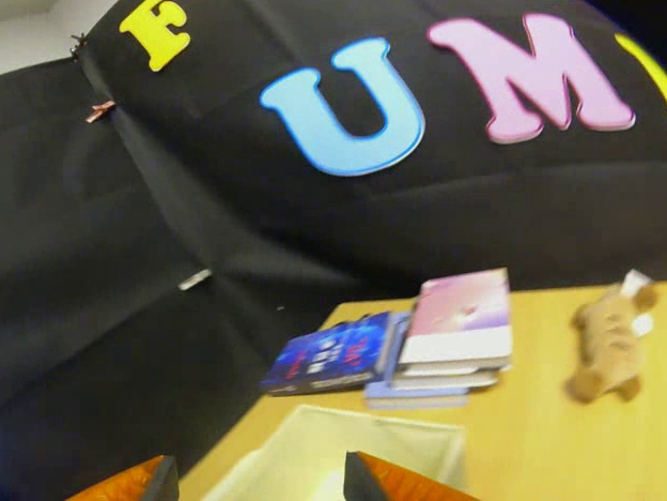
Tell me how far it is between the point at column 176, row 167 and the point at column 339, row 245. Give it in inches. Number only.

21.2

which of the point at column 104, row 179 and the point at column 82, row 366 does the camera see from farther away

point at column 104, row 179

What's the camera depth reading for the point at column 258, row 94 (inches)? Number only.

29.0

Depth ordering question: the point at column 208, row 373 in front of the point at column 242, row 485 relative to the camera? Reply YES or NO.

NO.

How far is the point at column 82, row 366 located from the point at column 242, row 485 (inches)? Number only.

25.4

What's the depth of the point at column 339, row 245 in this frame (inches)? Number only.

34.3

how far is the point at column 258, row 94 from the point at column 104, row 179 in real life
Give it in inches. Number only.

20.8

